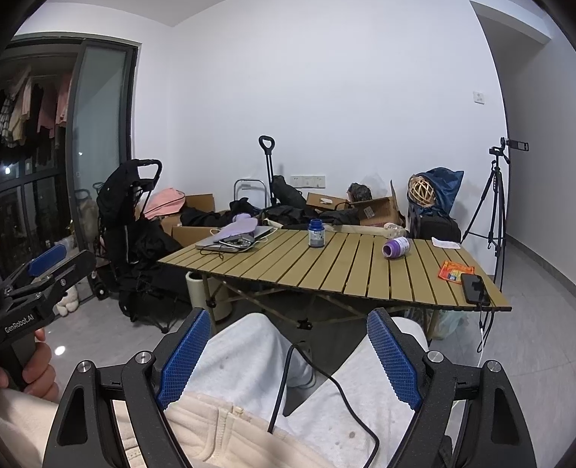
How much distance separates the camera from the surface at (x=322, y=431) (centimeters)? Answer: 19.9 cm
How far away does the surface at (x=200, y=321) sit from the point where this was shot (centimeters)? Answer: 10.6 cm
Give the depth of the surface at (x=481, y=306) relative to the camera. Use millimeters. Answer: 385 mm
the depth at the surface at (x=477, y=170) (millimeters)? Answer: 1132 mm
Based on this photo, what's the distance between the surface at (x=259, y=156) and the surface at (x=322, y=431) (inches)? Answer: 67.3 in
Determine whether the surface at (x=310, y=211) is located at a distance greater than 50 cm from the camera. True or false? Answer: true
